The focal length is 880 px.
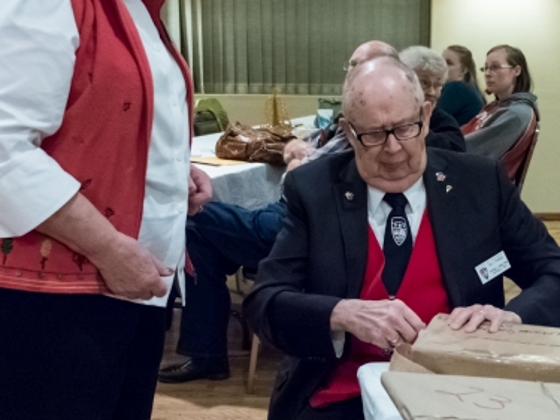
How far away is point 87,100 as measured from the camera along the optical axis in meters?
1.23

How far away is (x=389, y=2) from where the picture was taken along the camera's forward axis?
21.3ft

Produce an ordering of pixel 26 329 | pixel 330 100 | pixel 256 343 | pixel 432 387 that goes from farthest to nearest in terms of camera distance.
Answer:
pixel 330 100
pixel 256 343
pixel 26 329
pixel 432 387

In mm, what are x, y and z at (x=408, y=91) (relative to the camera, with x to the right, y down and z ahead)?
(243, -223, 1653)

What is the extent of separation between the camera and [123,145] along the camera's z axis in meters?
1.27

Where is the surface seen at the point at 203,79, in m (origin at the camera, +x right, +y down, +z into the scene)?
(-0.56, -0.97, 6.64)

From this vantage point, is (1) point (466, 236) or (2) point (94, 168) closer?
(2) point (94, 168)

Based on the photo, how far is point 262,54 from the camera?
659cm

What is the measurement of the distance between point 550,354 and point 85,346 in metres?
0.69

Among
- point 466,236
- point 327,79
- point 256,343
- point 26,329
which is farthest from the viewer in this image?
point 327,79

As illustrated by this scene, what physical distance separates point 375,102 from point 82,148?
612 mm

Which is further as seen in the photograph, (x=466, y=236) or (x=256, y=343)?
(x=256, y=343)

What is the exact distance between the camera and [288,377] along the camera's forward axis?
1.74 meters

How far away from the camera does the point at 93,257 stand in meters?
1.26

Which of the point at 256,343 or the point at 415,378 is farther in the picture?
the point at 256,343

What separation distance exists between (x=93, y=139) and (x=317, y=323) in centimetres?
53

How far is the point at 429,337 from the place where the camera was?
52.3 inches

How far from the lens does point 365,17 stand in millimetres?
6521

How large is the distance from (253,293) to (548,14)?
5.26 meters

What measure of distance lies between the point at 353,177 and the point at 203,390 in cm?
174

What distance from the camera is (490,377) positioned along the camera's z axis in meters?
1.20

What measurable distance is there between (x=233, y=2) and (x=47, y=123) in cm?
551

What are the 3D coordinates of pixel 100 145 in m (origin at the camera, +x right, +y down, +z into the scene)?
(-0.25, -0.09, 1.25)
